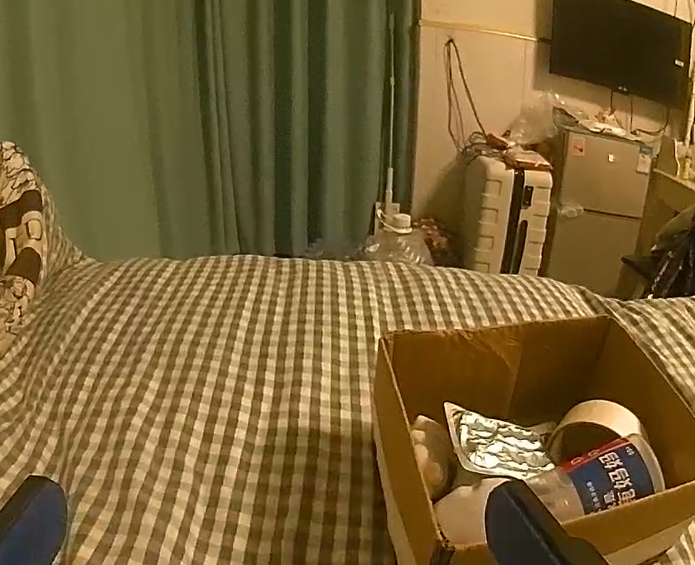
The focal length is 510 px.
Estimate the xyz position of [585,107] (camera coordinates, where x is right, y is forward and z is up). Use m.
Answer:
(1.147, 2.161, 0.844)

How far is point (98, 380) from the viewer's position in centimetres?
47.3

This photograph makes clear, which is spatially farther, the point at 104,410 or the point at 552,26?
the point at 552,26

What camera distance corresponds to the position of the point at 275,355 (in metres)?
0.537

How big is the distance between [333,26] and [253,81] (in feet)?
1.417

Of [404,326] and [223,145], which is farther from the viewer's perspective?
[223,145]

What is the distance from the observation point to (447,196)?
7.838ft

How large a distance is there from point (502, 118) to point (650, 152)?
70.7 centimetres

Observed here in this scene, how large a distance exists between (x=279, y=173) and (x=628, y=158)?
1.555m

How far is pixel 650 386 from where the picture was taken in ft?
1.195

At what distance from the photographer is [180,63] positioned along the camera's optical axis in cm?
188.4

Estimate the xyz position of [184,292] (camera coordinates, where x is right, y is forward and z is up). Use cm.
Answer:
(-21.4, 65.3, -1.1)

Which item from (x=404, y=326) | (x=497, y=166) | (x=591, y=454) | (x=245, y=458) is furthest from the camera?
(x=497, y=166)

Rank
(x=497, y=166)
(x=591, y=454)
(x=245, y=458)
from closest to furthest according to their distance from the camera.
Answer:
(x=591, y=454)
(x=245, y=458)
(x=497, y=166)

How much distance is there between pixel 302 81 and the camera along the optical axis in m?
2.142

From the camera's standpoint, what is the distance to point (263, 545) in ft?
1.102

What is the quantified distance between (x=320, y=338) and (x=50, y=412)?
0.300 meters

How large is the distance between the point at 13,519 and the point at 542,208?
2.051 meters

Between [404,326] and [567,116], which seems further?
[567,116]

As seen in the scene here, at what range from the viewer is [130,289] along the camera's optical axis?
0.654 meters

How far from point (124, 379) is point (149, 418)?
0.240 feet

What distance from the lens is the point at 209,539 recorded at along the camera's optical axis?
336 millimetres

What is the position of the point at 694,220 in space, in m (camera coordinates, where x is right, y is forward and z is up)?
(1.063, 1.292, 0.211)
